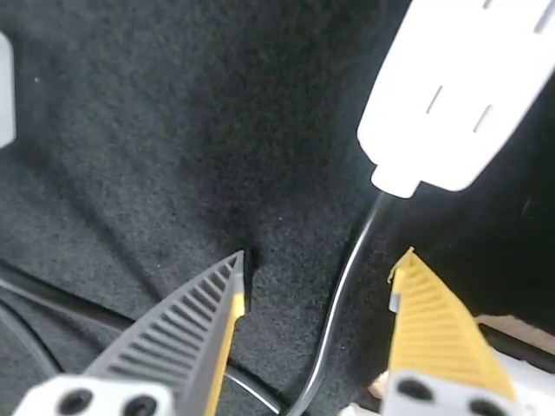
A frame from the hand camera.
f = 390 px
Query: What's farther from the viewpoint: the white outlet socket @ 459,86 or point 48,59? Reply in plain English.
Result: Of the white outlet socket @ 459,86 and point 48,59, the more remote from the camera is point 48,59.
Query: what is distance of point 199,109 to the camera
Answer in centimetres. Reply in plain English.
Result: From where the picture was taken, point 199,109 is about 10.8 centimetres away.
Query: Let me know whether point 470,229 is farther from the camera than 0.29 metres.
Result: No.
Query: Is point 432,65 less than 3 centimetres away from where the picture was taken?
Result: No.
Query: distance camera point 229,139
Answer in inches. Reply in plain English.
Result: The camera is separated from point 229,139 by 4.4 inches.
